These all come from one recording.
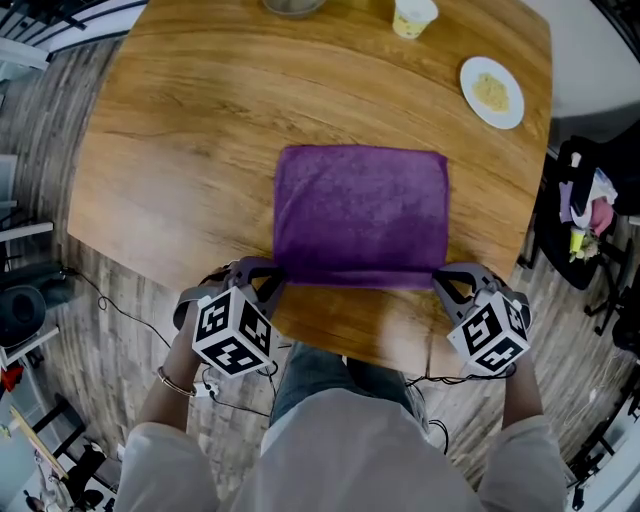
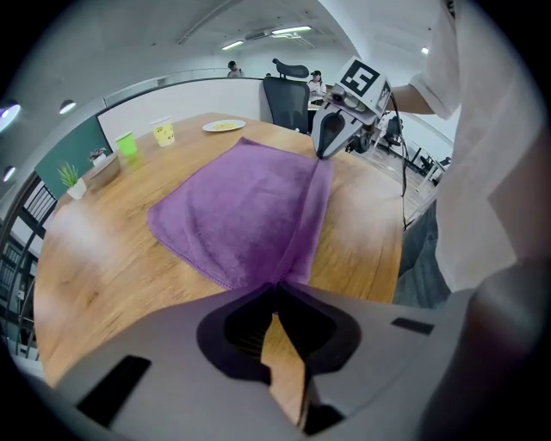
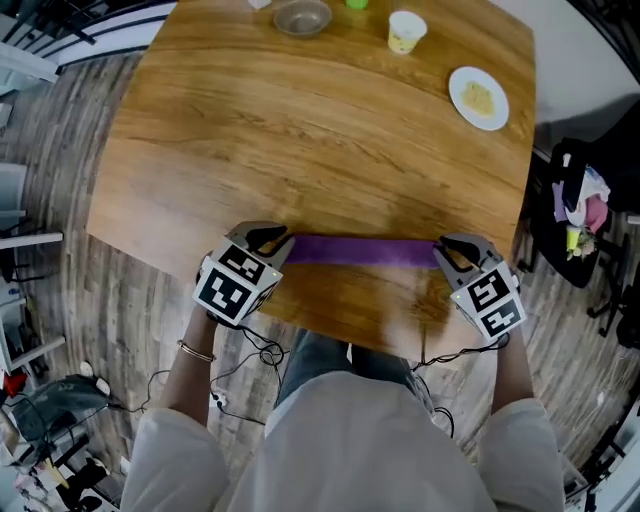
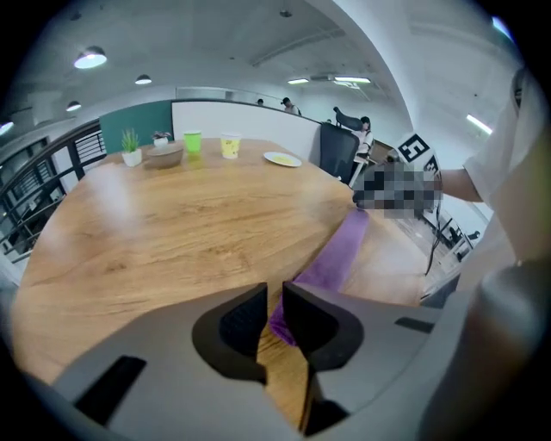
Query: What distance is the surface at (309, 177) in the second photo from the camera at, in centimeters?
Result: 23.1
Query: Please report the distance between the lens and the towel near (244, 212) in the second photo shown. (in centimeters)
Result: 16.9
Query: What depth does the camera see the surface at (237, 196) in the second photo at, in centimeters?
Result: 18.6
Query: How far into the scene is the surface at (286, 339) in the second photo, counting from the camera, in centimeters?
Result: 9.0
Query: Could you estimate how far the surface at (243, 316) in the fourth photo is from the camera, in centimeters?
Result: 7.1
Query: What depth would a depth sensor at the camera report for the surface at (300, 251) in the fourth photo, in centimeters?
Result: 19.0
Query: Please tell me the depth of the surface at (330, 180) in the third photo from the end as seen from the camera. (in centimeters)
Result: 23.5
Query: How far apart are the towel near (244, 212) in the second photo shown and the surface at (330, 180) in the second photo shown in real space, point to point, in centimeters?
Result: 17.5
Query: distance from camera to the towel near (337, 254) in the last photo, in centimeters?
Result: 18.1
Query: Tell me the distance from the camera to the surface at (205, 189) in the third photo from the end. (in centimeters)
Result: 19.2
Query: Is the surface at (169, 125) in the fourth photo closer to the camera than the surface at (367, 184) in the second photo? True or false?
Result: False.
